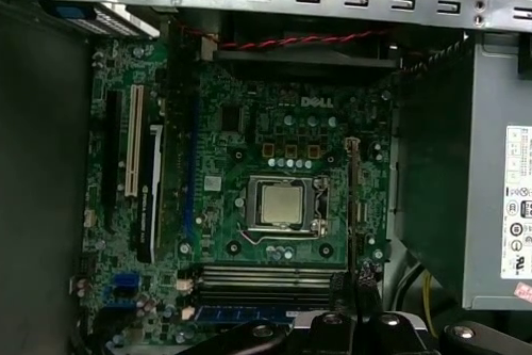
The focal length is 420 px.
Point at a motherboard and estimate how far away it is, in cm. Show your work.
Position in the image: (236, 191)
Edges: (86, 190), (387, 204)
Size in pixels = sqrt((387 - 86)**2 + (204 - 190)**2) = 301 px
Real size ~ 24.1 cm
Depth = focal length * real size / size in pixels = 420 * 24.1 / 301 = 33.6 cm
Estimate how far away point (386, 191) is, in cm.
35.1
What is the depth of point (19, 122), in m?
0.254
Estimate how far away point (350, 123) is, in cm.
34.9
